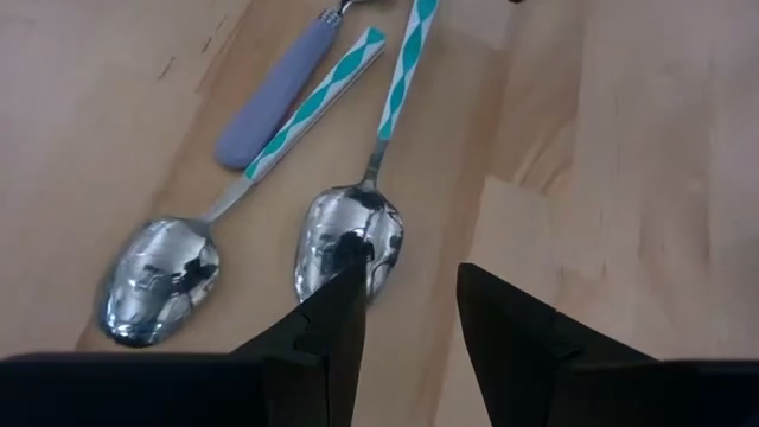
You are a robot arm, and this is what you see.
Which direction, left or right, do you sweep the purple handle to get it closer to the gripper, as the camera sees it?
right

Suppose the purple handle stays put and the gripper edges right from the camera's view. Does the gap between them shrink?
no

